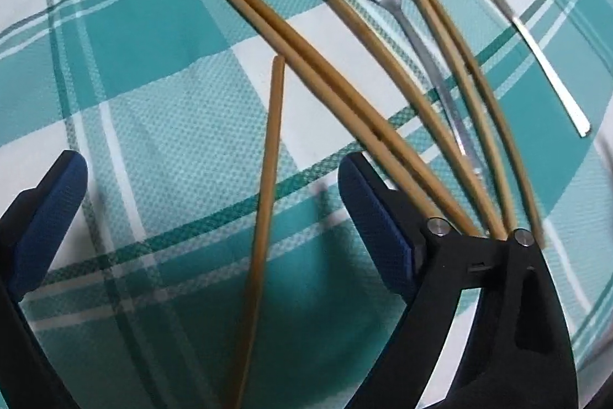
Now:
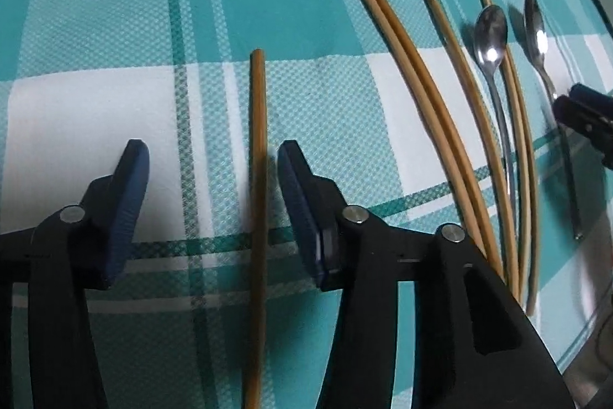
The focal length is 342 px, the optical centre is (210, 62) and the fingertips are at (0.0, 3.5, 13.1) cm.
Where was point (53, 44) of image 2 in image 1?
out of view
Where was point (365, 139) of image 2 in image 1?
[241, 127]
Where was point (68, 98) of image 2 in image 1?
[2, 168]
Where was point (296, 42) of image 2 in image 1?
[162, 61]
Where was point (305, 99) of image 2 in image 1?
[172, 110]
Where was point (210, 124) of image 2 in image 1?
[95, 157]
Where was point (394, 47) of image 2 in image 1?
[260, 27]
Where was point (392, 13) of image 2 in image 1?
out of view
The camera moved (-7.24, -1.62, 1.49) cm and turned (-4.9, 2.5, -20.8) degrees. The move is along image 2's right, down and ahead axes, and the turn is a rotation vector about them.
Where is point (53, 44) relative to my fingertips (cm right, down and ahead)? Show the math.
Match in image 1: out of view, so can't triangulate
Depth by eye: about 15.3 cm
Right of the camera: about -7.6 cm
Down from the camera: about -0.9 cm
Offset = (right, down, depth) - fingertips = (-7.6, -0.9, 15.3) - (0.0, 3.5, 13.1) = (-7.6, -4.4, 2.2) cm
Between the fingers? no
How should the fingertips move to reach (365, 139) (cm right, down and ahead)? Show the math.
Match in image 1: (241, 127)
Lens distortion: too large to triangulate
Depth by eye: about 14.1 cm
Right of the camera: about 7.0 cm
Down from the camera: about 3.5 cm
Offset = (right, down, depth) - fingertips = (7.0, 3.5, 14.1) - (0.0, 3.5, 13.1) = (7.0, 0.0, 1.0) cm
Between the fingers? no
